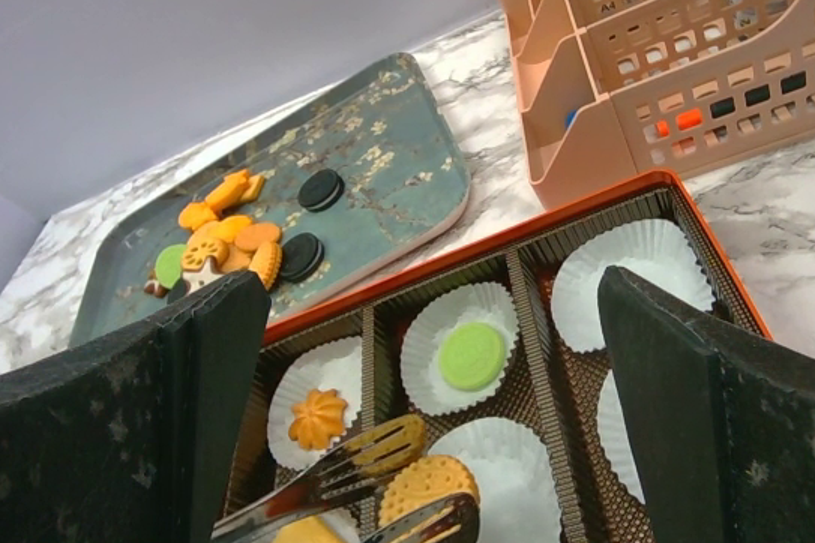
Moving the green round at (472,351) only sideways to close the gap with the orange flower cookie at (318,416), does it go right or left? left
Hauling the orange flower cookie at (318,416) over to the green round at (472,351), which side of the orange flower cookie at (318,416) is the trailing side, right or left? left
